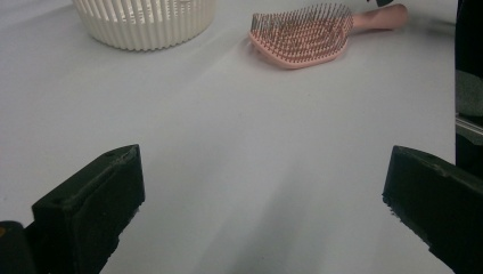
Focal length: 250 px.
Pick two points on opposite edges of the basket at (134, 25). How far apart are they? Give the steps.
Physical size ≈ 12.1 cm
Opposite edges: (84, 25), (207, 25)
Apparent size = 207 − 84 = 123 px
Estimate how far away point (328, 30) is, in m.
0.285
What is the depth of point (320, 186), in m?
0.176
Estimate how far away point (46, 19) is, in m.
0.269
